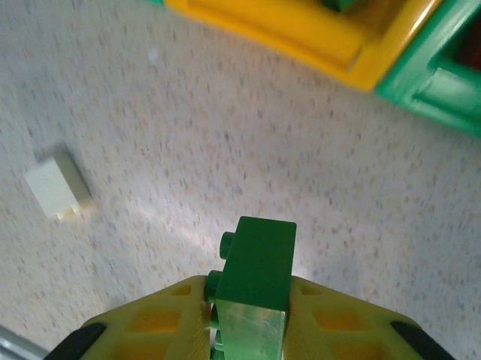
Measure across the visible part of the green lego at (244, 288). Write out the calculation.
Physical span ~ 2.3 cm
Edges: (205, 285), (288, 293)
Span in the image = sqrt((288 - 205)**2 + (293 - 285)**2) = 83 px
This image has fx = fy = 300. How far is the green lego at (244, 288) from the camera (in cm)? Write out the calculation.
Depth = focal length * physical span / span in the image = 300 * 2.3 / 83 = 8.3 cm
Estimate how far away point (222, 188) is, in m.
0.207
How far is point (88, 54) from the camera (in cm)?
20.3
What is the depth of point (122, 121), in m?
0.210
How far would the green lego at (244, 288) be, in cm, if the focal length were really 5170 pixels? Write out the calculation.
Depth = focal length * physical span / span in the image = 5170 * 2.3 / 83 = 143.3 cm
